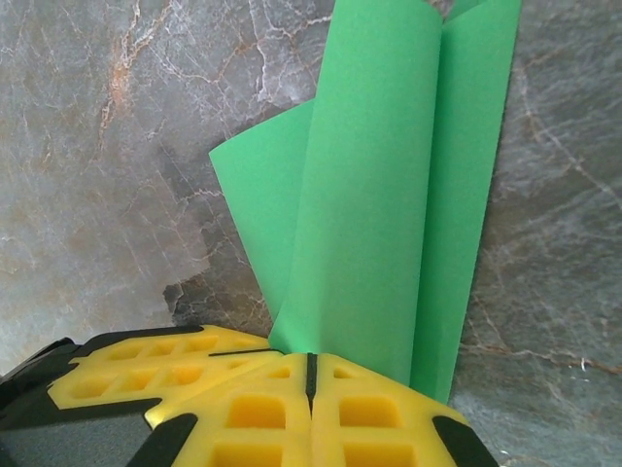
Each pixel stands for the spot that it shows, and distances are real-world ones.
distance from the spot at pixel <465, 364> to the spot at pixel <486, 201>	4 centimeters
the spot at pixel <388, 297> range from camera	8 centimeters
3D distance between the spot at pixel <471, 409> and the spot at pixel <207, 238>	9 centimeters
the spot at pixel <465, 364> depth value	9 centimeters
farther object (the spot at pixel <89, 292> | the spot at pixel <486, 201>)	The spot at pixel <89, 292>
camera distance the spot at pixel <207, 238> minus the spot at pixel <471, 409>	3 centimeters
the spot at pixel <498, 56> depth (from camera)	6 centimeters
